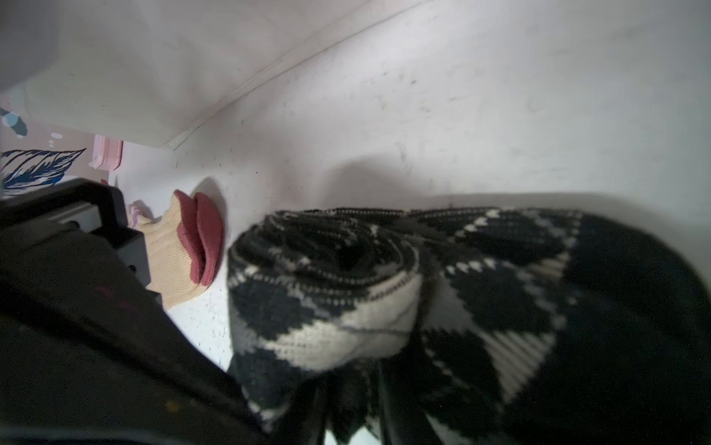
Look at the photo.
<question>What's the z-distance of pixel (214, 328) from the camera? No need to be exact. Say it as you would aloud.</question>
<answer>One hundred eighty-four millimetres</answer>
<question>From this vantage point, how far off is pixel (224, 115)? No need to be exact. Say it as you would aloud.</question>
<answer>One hundred ninety-three millimetres</answer>
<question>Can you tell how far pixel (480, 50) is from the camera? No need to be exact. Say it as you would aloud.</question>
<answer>Seventy-nine millimetres</answer>
